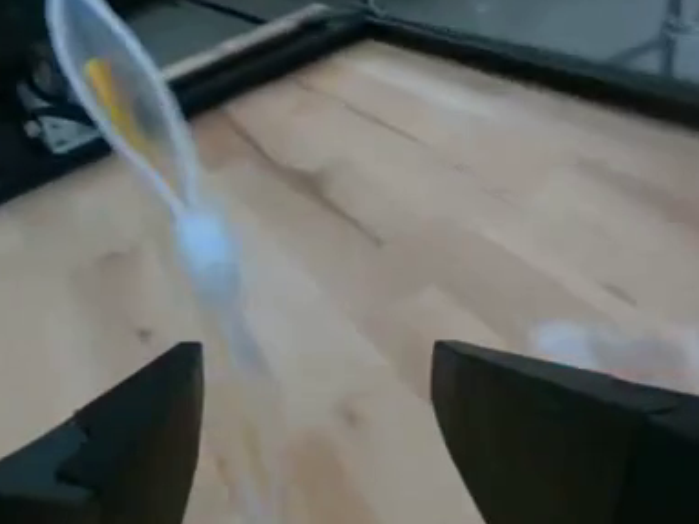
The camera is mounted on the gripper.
Between point x=115, y=484 and point x=320, y=417, what's the distance in centimeters?
19.3

What's the distance to point x=320, y=417 from the camera position in centimeters?
24.7

What depth would a depth sensor at the camera report for point x=471, y=20 in centimeters?
260.3

Work out how far point x=232, y=473 is from point x=165, y=262. Give it in centimeters.
17.1

What's the depth to point x=305, y=278 in centimeters?
32.3

what is distance between point x=305, y=278 and point x=453, y=137
Give it in centimeters.
15.9

